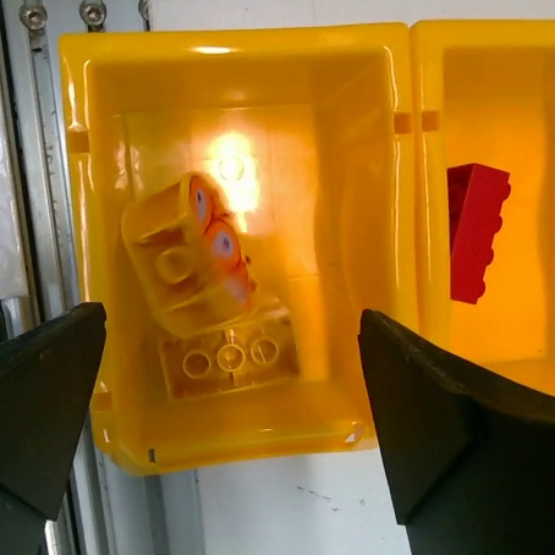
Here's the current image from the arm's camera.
> After turning the image a quarter turn counterclockwise, would the flat yellow brick near (231,357) sit above or below the red brick near (474,230)?
below
> If a pointer landed on the rounded yellow lego near (187,256) when it was meant for the red brick near (474,230), which direction would correct it, right or left?
right
> Which way, right or left, should you tell someone standing in front of the camera and facing it to turn so the rounded yellow lego near (187,256) is straight ahead?
right
